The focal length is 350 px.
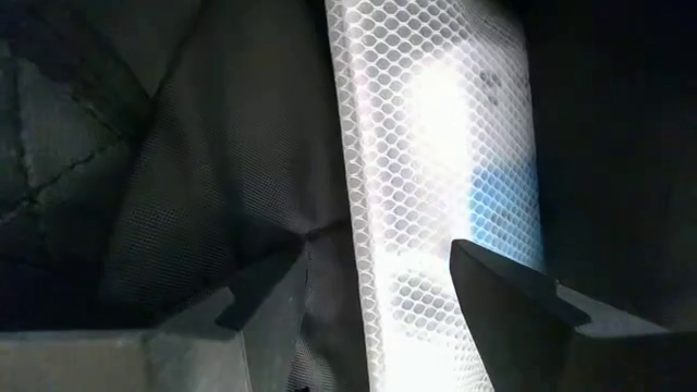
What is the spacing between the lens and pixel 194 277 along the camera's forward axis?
9.4 centimetres

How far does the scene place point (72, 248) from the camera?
7.9 cm

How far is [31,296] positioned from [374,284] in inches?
3.25

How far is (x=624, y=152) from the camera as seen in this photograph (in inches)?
4.30

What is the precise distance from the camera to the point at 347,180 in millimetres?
107

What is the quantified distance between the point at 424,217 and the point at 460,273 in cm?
2.1

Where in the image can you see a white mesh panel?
(425, 163)

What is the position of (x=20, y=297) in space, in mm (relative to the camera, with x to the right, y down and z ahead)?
(-68, 21, 72)

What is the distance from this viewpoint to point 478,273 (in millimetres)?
88

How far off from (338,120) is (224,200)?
40mm

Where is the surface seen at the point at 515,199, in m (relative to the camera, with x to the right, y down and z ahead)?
(0.062, 0.001, 0.131)

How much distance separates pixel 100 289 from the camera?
0.273 ft

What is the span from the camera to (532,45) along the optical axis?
12.8cm

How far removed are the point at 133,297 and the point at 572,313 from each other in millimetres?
96

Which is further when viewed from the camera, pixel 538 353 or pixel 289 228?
pixel 289 228

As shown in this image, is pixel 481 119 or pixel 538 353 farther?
pixel 481 119

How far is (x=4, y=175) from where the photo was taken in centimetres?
7.0

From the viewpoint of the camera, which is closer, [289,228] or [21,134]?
[21,134]
